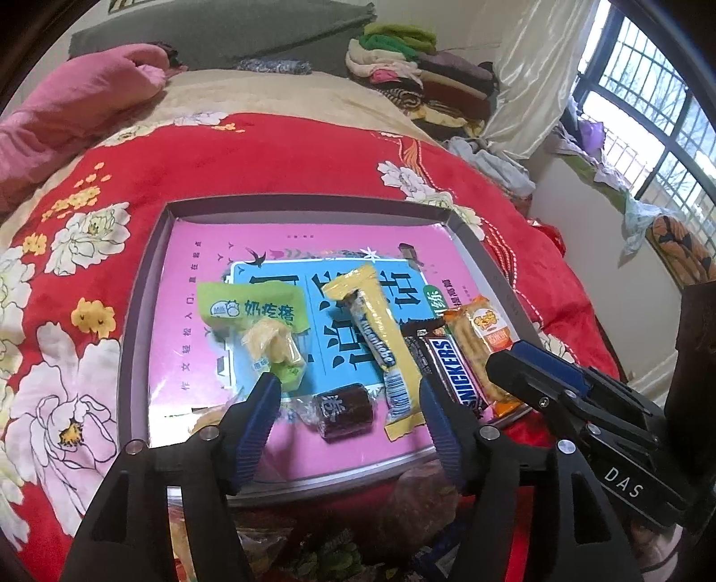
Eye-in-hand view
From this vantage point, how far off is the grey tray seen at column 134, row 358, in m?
0.125m
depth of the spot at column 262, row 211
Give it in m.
0.233m
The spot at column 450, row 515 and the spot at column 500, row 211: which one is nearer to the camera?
the spot at column 450, row 515
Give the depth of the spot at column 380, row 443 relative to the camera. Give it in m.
0.153m
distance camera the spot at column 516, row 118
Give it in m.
1.123m
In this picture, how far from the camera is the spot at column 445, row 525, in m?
0.099m
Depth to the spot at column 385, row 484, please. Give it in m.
0.132m
